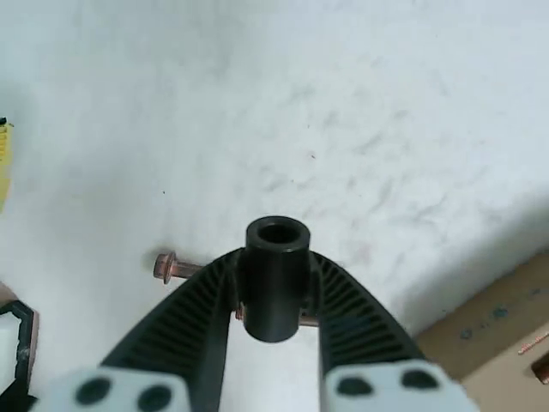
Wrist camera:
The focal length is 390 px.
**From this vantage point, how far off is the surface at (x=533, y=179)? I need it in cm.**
About 23.4 cm

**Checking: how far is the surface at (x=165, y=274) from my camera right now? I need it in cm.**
About 23.4 cm

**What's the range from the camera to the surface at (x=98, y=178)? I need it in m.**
About 0.235 m

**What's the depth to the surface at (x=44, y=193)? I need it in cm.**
About 23.7 cm

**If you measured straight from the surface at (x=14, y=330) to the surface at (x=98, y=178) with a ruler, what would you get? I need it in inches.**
About 4.4 in

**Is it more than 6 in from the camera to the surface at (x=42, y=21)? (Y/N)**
Y

